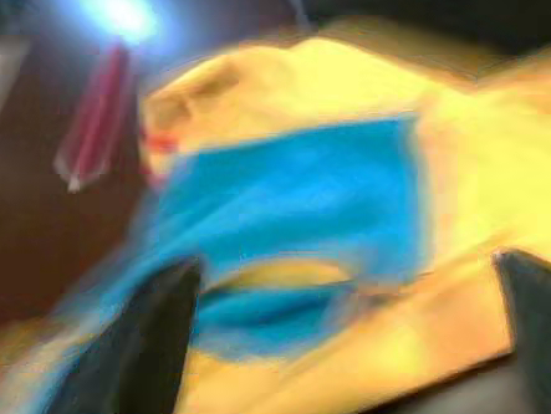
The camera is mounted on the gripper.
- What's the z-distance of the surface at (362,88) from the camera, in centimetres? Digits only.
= 24.4
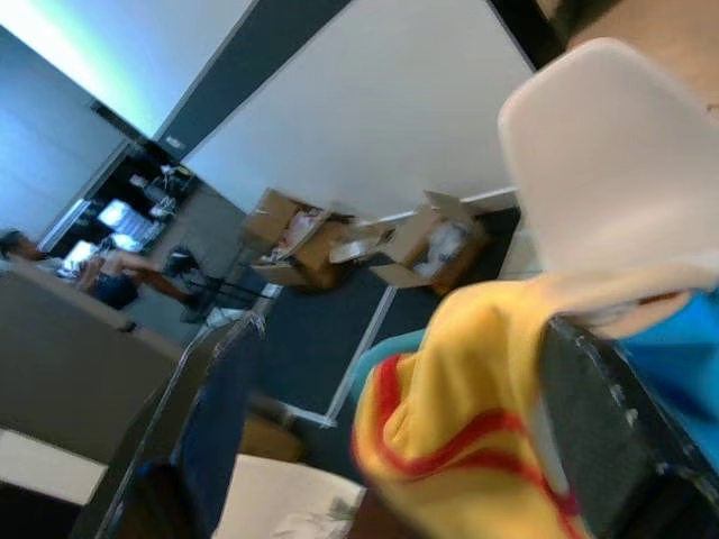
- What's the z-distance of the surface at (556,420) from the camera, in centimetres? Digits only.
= 9.3
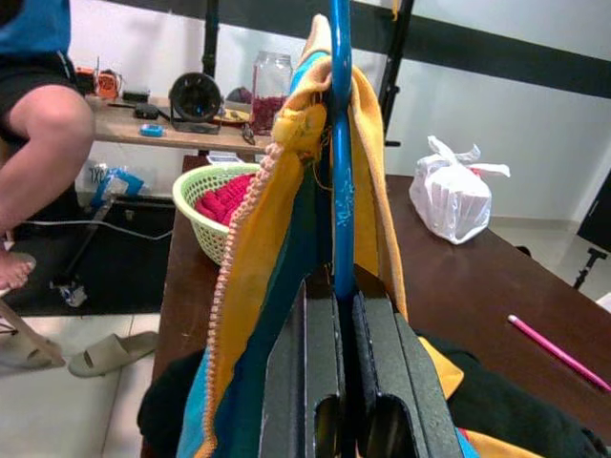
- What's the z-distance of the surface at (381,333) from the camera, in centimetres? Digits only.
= 7.6
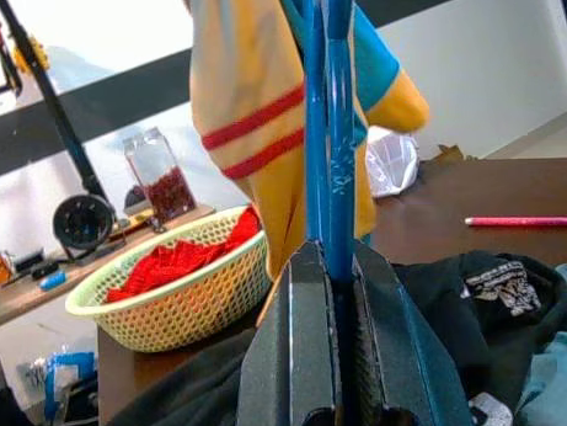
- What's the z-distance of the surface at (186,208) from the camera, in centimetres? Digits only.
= 135.8
